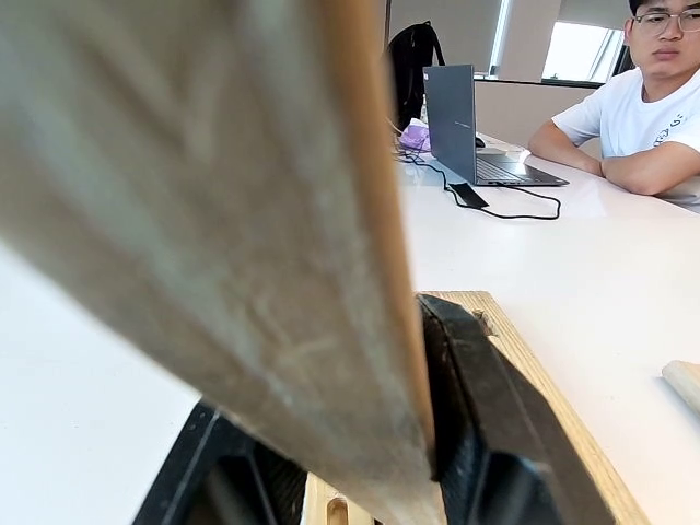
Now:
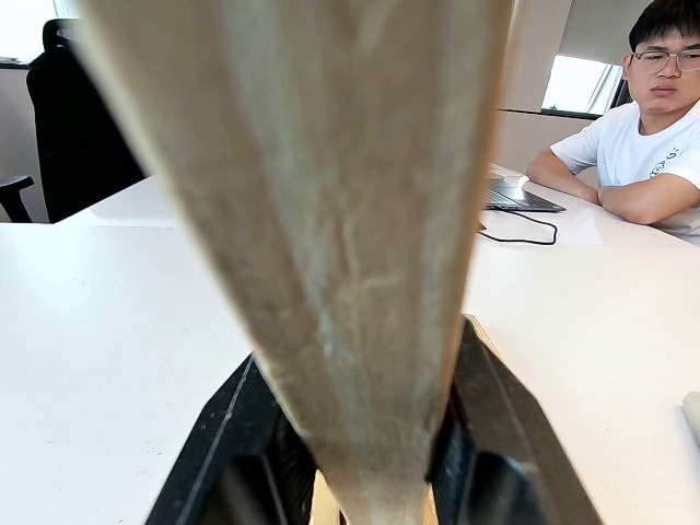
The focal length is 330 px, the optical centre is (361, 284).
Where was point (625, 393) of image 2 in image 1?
[628, 358]
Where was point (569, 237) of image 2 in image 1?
[572, 211]
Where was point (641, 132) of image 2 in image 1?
[644, 100]
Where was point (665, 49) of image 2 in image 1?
[666, 10]
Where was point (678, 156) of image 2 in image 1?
[682, 123]
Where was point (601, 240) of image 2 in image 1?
[604, 212]
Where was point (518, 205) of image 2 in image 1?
[521, 180]
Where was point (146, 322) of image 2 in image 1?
hidden
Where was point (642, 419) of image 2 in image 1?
[645, 381]
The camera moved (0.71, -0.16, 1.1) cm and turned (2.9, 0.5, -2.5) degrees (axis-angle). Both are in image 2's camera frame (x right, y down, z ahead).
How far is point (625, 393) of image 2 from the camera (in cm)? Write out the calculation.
Same point in image 1: (628, 358)
Lens distortion: small
With the camera's turn undone = (628, 358) rotated by (-2.9, -0.5, 2.5) degrees = (623, 387)
Parallax in y = 387 - 393 = -6 px, too small to triangulate
Depth by eye: about 25.3 cm
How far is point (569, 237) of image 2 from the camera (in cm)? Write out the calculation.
Same point in image 1: (572, 211)
Lens distortion: small
With the camera's turn undone = (572, 211) rotated by (-2.9, -0.5, 2.5) degrees = (569, 238)
Parallax in y = 238 - 237 = 1 px, too small to triangulate
Depth by eye: about 52.4 cm
